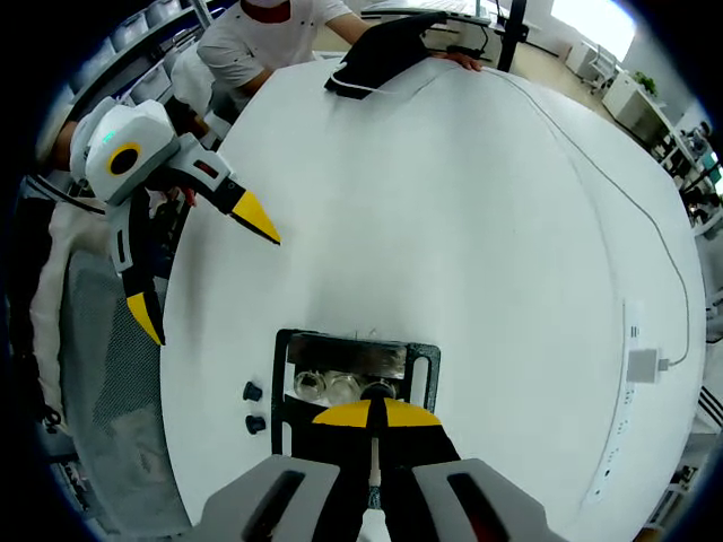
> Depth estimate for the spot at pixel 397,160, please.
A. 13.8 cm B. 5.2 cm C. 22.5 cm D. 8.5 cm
C.
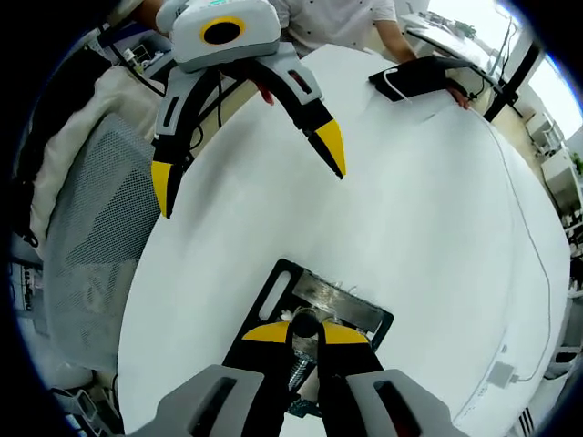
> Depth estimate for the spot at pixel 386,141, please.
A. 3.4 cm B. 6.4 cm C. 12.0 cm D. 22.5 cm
D.
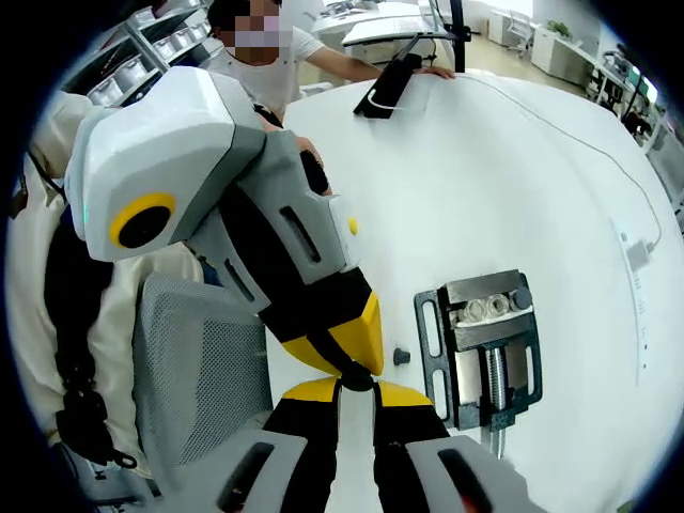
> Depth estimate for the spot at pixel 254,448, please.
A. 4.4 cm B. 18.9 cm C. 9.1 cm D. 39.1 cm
A.
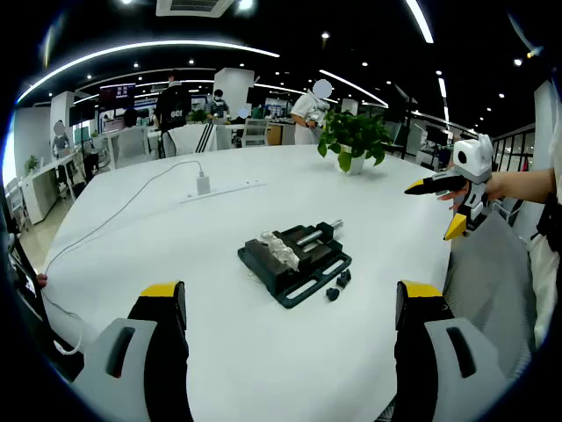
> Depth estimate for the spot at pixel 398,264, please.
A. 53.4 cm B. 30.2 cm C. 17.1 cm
B.
